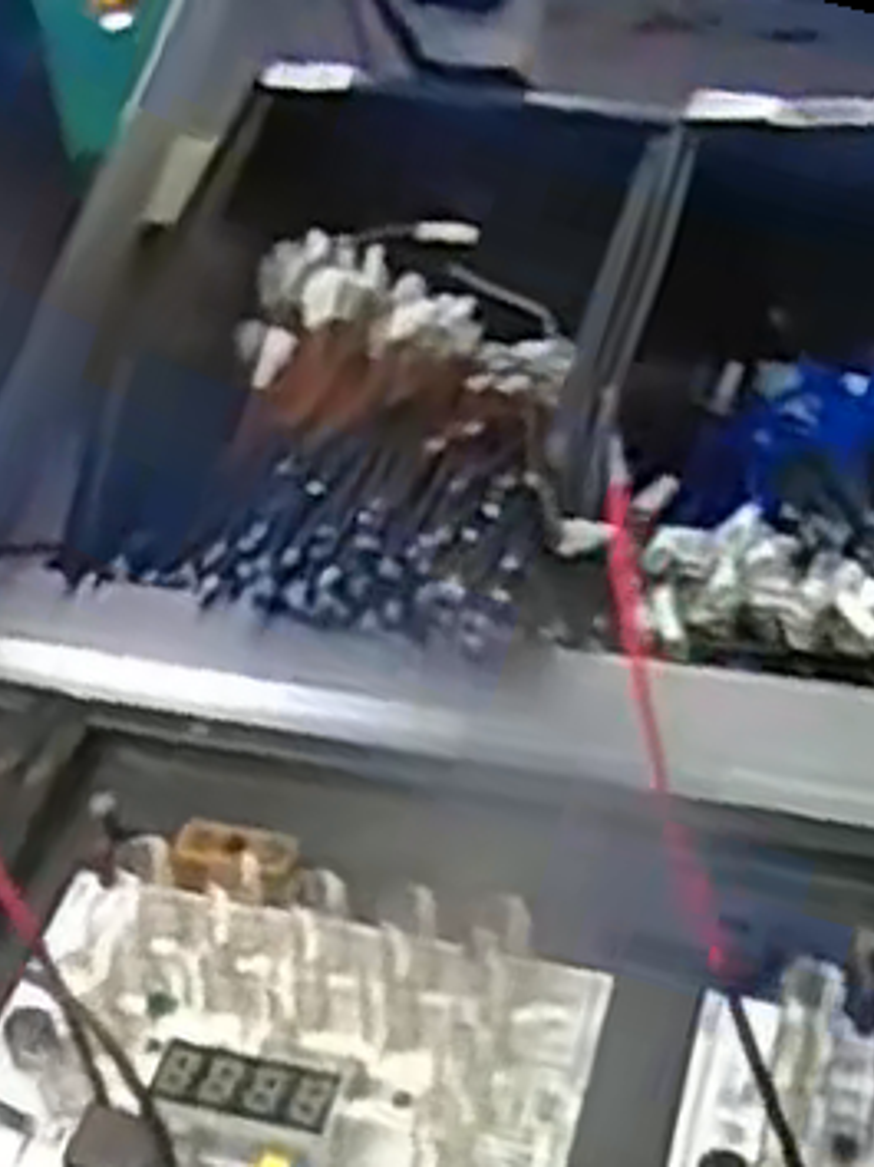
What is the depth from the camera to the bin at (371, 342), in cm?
66.2
